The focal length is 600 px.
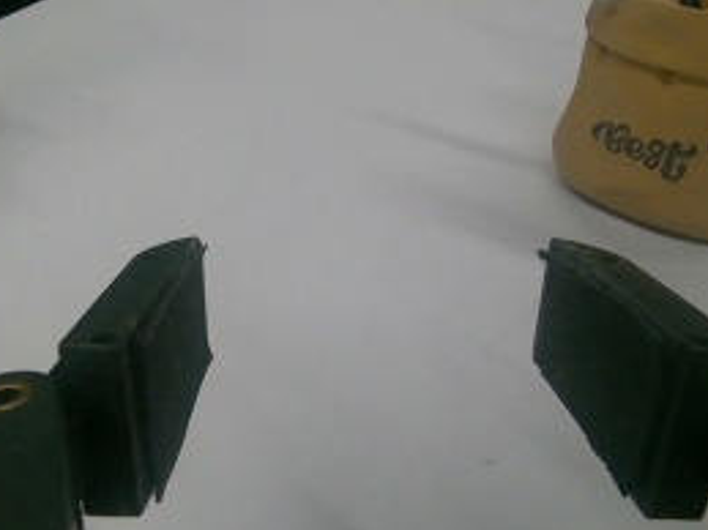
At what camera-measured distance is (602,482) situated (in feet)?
0.498

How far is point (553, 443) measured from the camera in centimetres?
16.1

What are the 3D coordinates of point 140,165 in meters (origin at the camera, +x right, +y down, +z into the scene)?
(-0.107, -0.050, 0.293)

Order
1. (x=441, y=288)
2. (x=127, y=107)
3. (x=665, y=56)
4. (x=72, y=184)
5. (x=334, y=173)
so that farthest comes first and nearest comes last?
(x=127, y=107), (x=72, y=184), (x=334, y=173), (x=441, y=288), (x=665, y=56)

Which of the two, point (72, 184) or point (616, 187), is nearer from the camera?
point (616, 187)

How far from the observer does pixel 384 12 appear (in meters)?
0.392

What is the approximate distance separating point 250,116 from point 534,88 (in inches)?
5.73

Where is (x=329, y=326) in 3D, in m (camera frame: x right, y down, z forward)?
(-0.009, 0.021, 0.200)

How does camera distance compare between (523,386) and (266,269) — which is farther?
(266,269)

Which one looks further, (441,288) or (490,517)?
(441,288)

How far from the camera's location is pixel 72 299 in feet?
0.744

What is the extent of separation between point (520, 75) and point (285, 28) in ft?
0.560

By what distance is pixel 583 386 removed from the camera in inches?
3.62

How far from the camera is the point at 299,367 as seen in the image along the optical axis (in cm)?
18.9

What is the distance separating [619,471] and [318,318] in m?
0.130

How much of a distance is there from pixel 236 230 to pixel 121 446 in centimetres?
17.9

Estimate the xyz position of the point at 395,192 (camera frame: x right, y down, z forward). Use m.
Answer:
(0.017, -0.030, 0.249)

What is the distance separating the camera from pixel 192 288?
3.63 inches

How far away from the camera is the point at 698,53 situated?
16.6 cm

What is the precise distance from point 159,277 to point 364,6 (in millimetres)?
368

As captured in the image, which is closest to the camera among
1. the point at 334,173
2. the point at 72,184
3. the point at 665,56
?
the point at 665,56

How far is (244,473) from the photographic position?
16.5 centimetres

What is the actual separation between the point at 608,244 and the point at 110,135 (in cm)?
25.5
